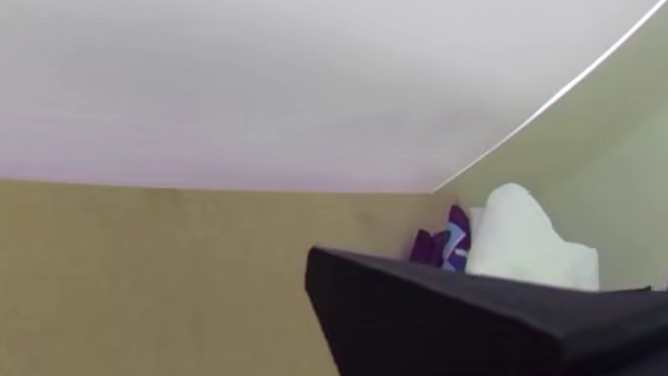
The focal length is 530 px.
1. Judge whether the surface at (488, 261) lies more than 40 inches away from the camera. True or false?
False.
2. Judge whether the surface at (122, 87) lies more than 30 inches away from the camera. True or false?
False.
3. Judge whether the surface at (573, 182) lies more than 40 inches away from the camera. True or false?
True.
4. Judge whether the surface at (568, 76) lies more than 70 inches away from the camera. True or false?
False.
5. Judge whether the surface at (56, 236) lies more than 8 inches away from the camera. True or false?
True.
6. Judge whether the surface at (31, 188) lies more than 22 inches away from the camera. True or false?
False.
